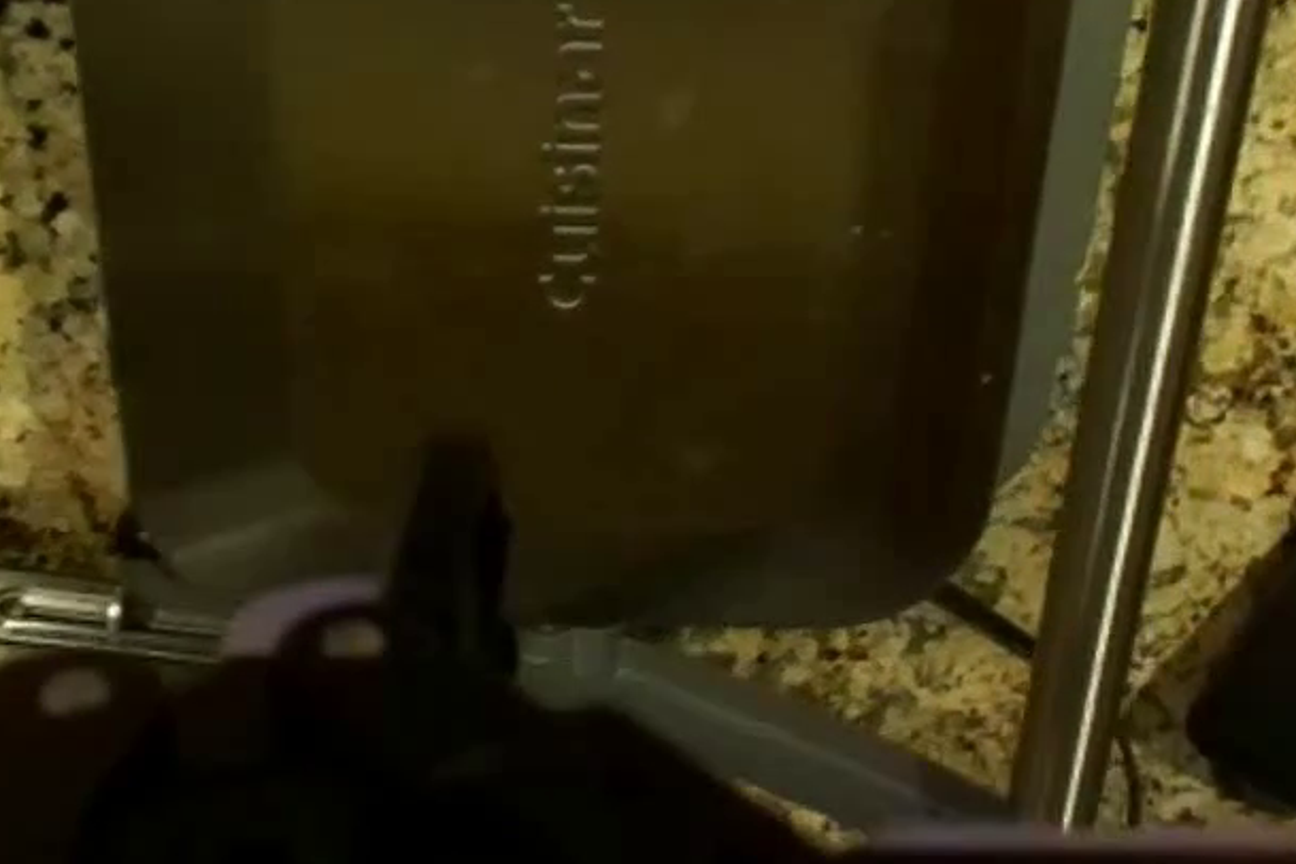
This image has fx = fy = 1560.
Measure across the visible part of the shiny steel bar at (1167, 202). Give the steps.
Actual span ≈ 1.9 cm
Edge pixels: (1118, 192), (1224, 214)
Span in the image = sqrt((1224 - 1118)^2 + (214 - 192)^2) = 108 px
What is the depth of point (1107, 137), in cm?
39.9
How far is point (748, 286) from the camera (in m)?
0.35
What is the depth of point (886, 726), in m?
0.59
